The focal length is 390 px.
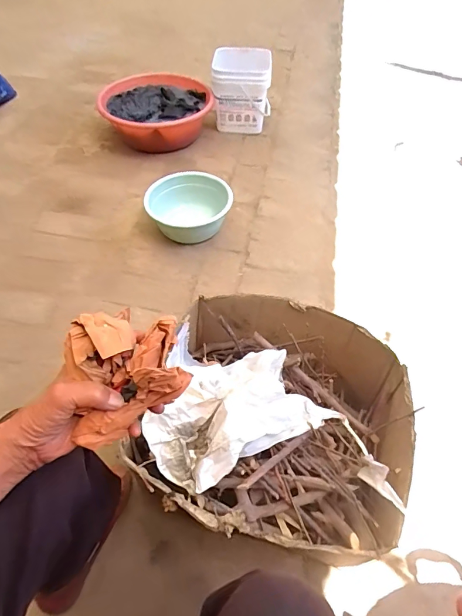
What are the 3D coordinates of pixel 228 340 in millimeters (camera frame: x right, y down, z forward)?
(-6, 75, 896)

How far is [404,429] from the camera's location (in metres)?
0.65

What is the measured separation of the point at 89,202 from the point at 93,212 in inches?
2.17

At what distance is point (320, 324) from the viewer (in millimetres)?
810

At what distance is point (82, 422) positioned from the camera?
0.37 metres

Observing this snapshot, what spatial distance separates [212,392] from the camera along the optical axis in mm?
675

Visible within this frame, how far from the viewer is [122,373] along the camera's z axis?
0.38 metres

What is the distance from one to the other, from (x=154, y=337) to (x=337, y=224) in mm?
1053

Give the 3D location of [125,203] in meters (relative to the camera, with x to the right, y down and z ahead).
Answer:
(-0.370, -0.366, 1.361)

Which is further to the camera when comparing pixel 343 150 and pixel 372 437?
pixel 343 150

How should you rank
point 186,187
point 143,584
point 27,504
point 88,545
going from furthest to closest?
point 186,187 → point 143,584 → point 88,545 → point 27,504

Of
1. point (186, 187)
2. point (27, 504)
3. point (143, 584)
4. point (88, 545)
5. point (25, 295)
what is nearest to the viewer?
point (27, 504)

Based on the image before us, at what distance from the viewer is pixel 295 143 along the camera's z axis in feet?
5.24

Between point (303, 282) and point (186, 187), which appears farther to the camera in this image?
point (186, 187)

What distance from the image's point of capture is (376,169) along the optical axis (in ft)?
5.12

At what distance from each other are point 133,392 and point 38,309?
823 mm

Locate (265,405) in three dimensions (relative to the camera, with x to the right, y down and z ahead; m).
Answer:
(0.060, 0.168, 0.674)

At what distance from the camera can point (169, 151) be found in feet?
5.30

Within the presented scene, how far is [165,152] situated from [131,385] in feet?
4.83

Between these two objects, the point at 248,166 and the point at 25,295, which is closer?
the point at 25,295

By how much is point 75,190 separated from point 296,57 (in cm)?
153.2

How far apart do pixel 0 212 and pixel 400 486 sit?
4.637 feet

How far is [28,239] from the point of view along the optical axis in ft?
4.12
